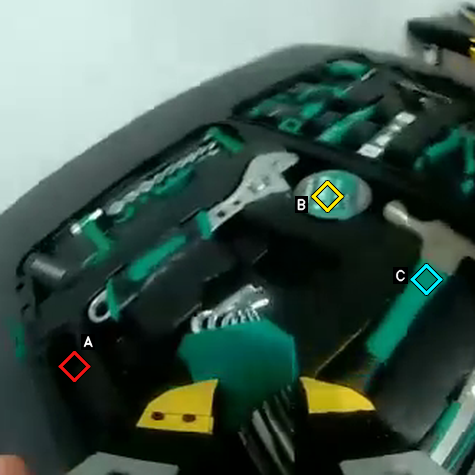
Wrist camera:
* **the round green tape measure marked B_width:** 2 inches
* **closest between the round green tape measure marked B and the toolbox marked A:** The toolbox
